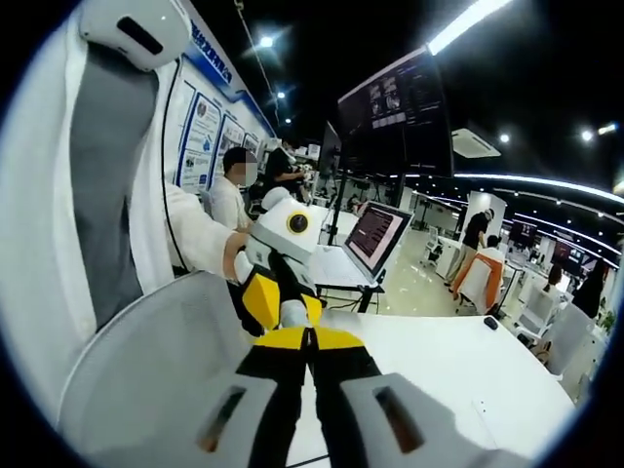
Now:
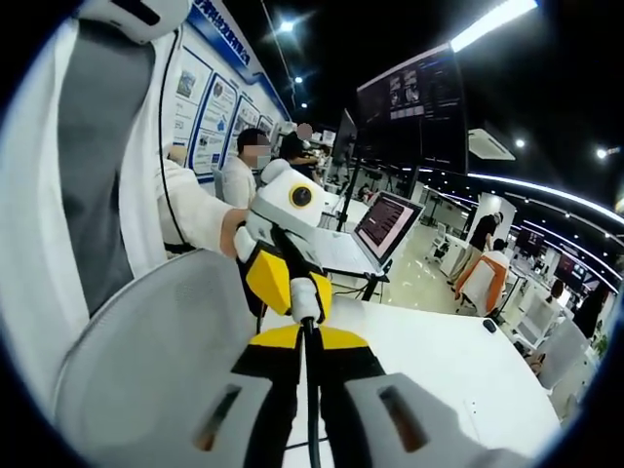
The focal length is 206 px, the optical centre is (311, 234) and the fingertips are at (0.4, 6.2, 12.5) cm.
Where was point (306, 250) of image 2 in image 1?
[301, 273]
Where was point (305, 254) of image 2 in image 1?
[300, 277]
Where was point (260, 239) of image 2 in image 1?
[257, 263]
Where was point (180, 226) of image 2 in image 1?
[181, 248]
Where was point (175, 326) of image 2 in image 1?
[177, 344]
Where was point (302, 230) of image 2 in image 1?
[299, 255]
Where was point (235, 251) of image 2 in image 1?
[235, 273]
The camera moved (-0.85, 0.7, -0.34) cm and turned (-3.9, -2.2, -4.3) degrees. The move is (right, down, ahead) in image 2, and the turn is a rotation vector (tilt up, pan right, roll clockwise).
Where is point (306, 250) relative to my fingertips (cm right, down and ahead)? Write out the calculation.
In image 1: (301, 273)
Lens distortion: small
Without the rotation = (301, 273) rotated by (3.9, 2.2, 4.3) degrees = (307, 258)
Disparity in y = 258 - 250 = 8 px, too small to triangulate
Depth by eye ≈ 21.6 cm
Right of the camera = (x - centre x) * depth / focal length = (306 - 311) * 21.6 / 206 = -0.5 cm
Down from the camera = (y - centre y) * depth / focal length = (250 - 234) * 21.6 / 206 = 1.7 cm
Offset = (right, down, depth) - fingertips = (-0.5, 1.7, 21.6) - (0.4, 6.2, 12.5) = (-0.9, -4.5, 9.1) cm
Between the fingers? no
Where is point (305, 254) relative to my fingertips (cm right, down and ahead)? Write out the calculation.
In image 1: (300, 277)
Lens distortion: small
Without the rotation = (300, 277) rotated by (3.9, 2.2, 4.3) degrees = (305, 262)
Disparity in y = 262 - 254 = 8 px, too small to triangulate
Depth by eye ≈ 20.3 cm
Right of the camera = (x - centre x) * depth / focal length = (305 - 311) * 20.3 / 206 = -0.6 cm
Down from the camera = (y - centre y) * depth / focal length = (254 - 234) * 20.3 / 206 = 2.0 cm
Offset = (right, down, depth) - fingertips = (-0.6, 2.0, 20.3) - (0.4, 6.2, 12.5) = (-1.0, -4.2, 7.8) cm
Between the fingers? no
